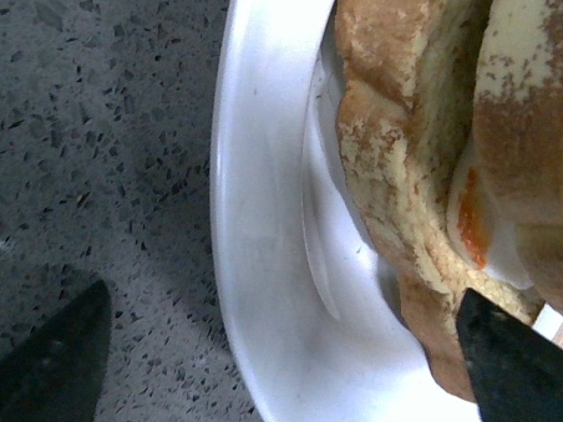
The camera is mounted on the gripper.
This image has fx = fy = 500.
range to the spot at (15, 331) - 8 cm
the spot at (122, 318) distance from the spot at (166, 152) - 4 cm
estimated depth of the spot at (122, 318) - 10 cm
